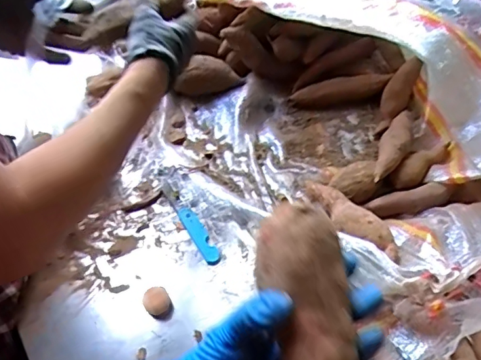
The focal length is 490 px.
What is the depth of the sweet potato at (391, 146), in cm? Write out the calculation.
Edges: (412, 120), (374, 177)
True size across the view ≈ 9.2 cm
Size in the image = √((412 − 374)² + (177 − 120)²) = 69 px
Depth = focal length × true size / size in the image = 490 × 9.2 / 69 = 65.3 cm
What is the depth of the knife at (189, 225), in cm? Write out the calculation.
Edges: (165, 179), (216, 264)
True size across the view ≈ 13.0 cm
Size in the image = √((216 − 165)² + (264 − 179)²) = 99 px
Depth = focal length × true size / size in the image = 490 × 13.0 / 99 = 64.3 cm
